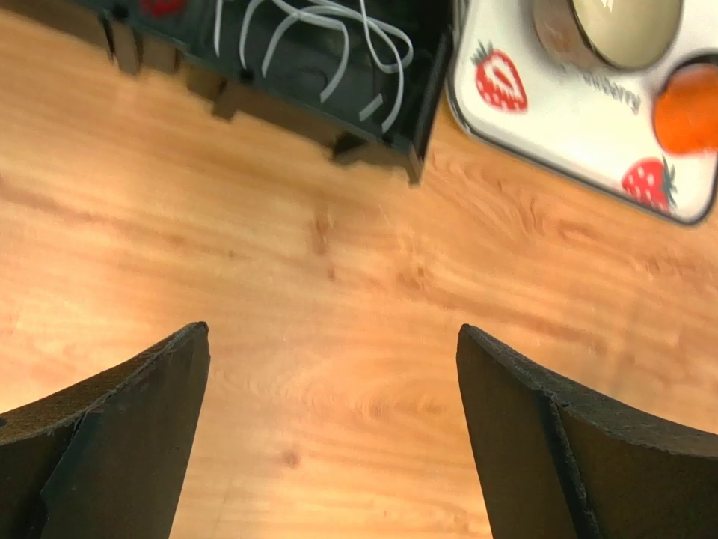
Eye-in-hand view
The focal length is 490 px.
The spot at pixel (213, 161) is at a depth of 33 centimeters.
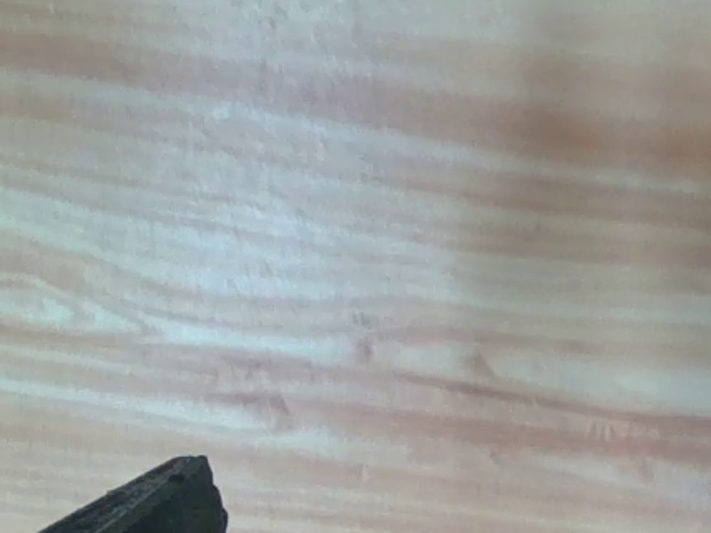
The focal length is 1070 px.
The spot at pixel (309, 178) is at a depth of 22 centimeters.
